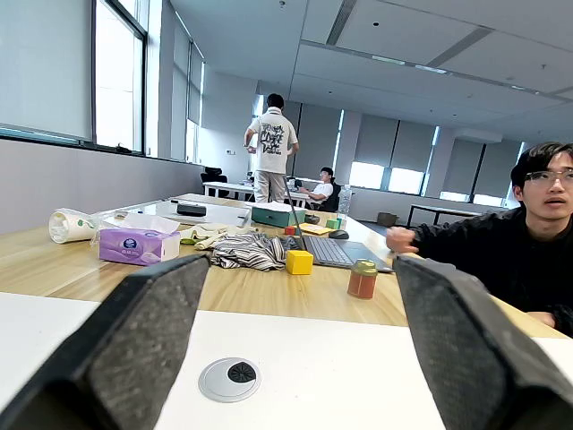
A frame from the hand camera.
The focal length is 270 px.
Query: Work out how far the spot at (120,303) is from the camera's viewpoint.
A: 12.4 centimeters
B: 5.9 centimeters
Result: B
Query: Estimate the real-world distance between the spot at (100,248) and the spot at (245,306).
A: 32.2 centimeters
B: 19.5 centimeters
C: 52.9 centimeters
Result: A
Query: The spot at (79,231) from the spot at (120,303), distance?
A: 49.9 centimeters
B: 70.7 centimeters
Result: B
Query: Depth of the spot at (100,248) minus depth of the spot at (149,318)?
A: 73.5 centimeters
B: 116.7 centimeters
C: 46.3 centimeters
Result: C
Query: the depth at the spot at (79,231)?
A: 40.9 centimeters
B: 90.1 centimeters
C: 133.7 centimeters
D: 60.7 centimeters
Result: D
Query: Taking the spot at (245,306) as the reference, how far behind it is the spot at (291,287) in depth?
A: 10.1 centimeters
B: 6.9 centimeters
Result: A
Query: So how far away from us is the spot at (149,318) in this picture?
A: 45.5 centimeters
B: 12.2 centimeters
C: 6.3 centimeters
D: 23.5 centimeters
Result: C
